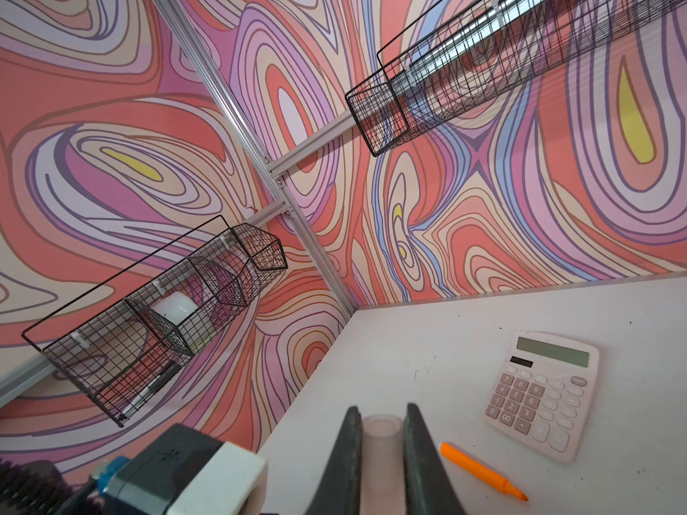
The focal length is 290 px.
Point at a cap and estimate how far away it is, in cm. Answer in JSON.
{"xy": [381, 449], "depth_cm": 7.3}
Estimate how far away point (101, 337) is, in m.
0.484
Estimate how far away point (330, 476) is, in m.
0.064
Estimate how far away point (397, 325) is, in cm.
72.8
